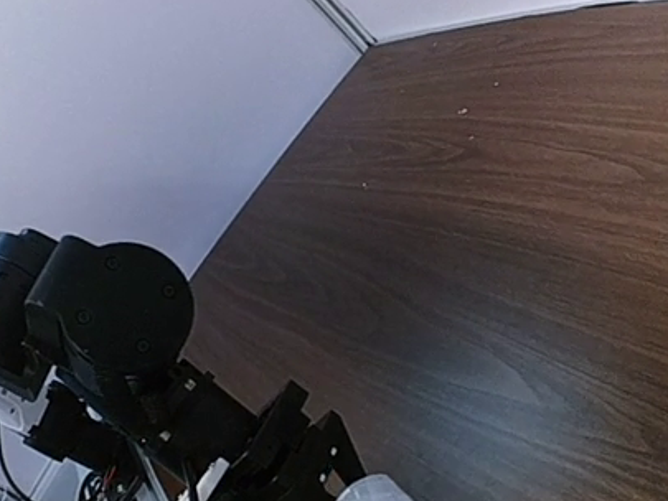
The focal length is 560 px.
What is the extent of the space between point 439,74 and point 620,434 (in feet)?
1.748

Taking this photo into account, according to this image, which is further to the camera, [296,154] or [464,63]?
[296,154]

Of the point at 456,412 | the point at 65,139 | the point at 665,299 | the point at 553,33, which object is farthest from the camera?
the point at 65,139

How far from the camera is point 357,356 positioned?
1.552 ft

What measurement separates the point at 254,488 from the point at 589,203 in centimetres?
31.1

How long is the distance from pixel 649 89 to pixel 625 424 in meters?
0.295

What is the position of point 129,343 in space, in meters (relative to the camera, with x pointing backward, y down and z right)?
(-0.211, 0.036, -0.081)

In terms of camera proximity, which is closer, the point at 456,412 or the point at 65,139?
the point at 456,412

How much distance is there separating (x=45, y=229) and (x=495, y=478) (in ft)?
2.365

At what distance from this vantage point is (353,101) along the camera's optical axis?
0.830m

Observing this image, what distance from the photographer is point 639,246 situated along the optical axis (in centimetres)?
34.2

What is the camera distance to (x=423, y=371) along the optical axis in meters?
0.411

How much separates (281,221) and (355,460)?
0.470m

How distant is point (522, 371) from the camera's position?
35.0cm

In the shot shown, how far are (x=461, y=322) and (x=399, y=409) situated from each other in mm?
81

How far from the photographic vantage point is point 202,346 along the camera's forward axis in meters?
0.680

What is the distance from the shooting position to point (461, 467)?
13.25 inches

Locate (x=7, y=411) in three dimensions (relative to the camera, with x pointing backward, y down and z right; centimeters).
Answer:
(-53.1, 17.4, -36.4)

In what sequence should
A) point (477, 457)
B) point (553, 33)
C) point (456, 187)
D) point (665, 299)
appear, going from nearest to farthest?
point (665, 299), point (477, 457), point (456, 187), point (553, 33)

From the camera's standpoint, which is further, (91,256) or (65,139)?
(65,139)

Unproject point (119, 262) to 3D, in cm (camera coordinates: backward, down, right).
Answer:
(-22.2, 0.5, -8.9)

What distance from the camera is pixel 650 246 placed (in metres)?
0.334

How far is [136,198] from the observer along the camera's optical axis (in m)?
0.830
